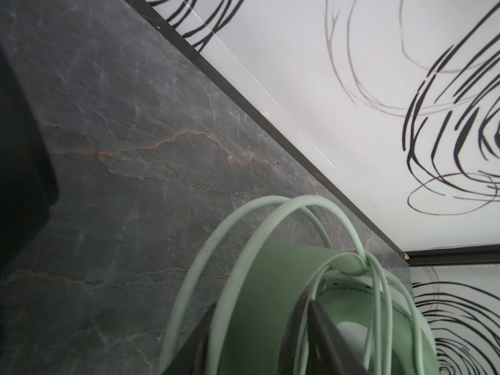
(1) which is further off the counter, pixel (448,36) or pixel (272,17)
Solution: Pixel (448,36).
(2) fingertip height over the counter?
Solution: About 7.1 cm.
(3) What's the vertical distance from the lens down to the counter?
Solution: About 14.9 cm.
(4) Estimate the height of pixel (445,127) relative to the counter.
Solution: About 14.5 cm.
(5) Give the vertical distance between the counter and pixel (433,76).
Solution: About 15.0 cm.
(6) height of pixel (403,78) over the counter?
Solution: About 12.8 cm.
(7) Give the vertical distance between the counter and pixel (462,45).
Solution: About 17.5 cm.
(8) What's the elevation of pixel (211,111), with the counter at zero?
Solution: About 0.0 cm.
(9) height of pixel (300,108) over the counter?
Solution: About 2.3 cm.
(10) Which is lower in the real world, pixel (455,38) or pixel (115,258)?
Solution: Pixel (115,258).
